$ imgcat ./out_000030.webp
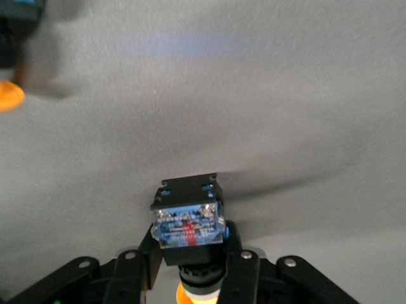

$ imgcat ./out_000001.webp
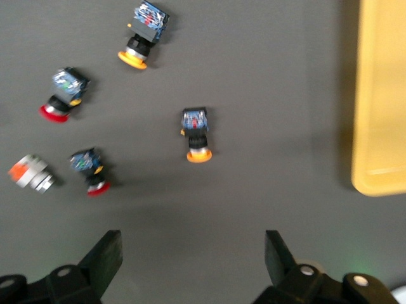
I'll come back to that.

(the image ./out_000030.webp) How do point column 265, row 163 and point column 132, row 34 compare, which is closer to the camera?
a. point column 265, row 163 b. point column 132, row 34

b.

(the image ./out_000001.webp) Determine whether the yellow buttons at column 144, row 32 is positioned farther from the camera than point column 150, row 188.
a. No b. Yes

a.

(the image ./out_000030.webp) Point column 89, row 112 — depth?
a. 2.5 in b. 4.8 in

b.

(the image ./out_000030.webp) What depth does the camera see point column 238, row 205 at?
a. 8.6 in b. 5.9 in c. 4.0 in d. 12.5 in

b.

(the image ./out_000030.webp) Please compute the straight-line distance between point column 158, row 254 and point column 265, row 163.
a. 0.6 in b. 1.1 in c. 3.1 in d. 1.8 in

c.

